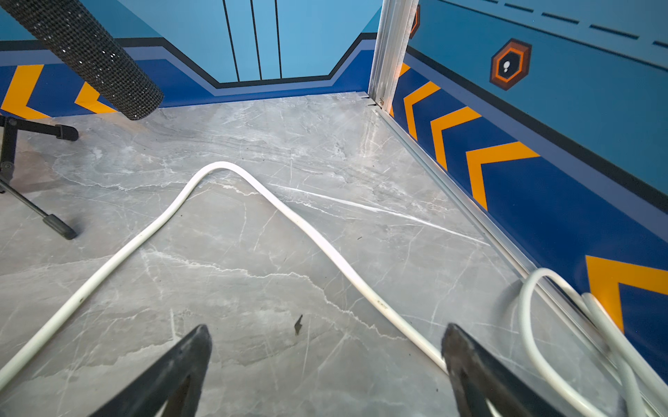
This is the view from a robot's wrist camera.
1. how far left or right do the fingers have to go to be in line with the tripod
Left: 31.3 cm.
2. How much further along its pointing direction must the tool tip go to reach the level of the tripod?
21.6 cm.
